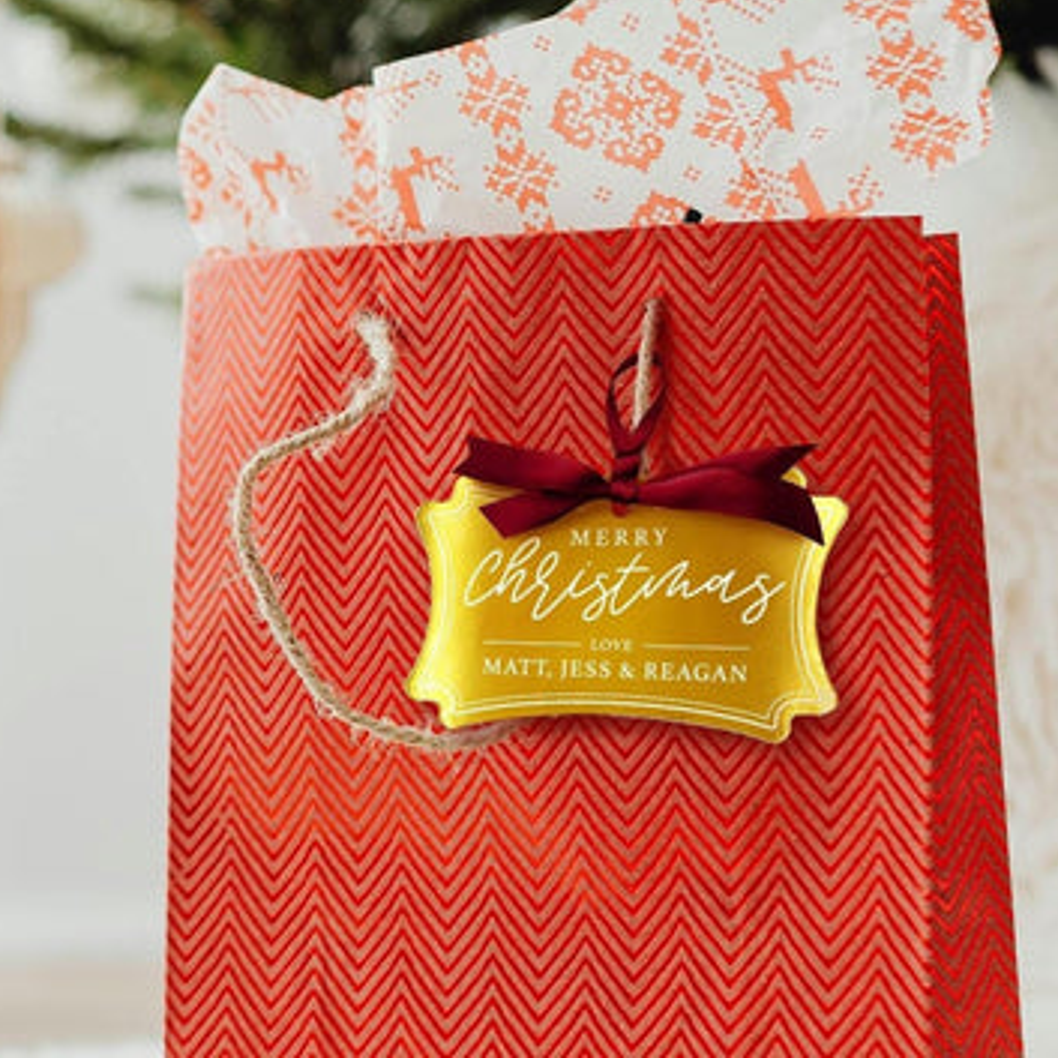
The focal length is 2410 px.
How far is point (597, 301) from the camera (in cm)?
57.6
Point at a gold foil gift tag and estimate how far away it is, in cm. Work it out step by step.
Pixel: (624, 615)
Edges: (433, 606), (816, 621)
Span in the image = √((816 - 433)² + (621 - 606)²) = 383 px
True span ≈ 8.9 cm
Depth = focal length · true span / span in the image = 2410 · 8.9 / 383 = 56.0 cm
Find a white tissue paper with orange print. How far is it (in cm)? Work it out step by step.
Pixel: (618, 109)
Edges: (187, 181), (996, 49)
Span in the image = √((996 - 187)² + (181 - 49)²) = 820 px
True span ≈ 20.3 cm
Depth = focal length · true span / span in the image = 2410 · 20.3 / 820 = 59.7 cm
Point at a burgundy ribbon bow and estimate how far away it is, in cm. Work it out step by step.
Pixel: (627, 487)
Edges: (457, 472), (810, 496)
Span in the image = √((810 - 457)² + (496 - 472)²) = 354 px
True span ≈ 8.3 cm
Depth = focal length · true span / span in the image = 2410 · 8.3 / 354 = 56.5 cm
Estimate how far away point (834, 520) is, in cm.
55.3
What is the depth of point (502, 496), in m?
0.576
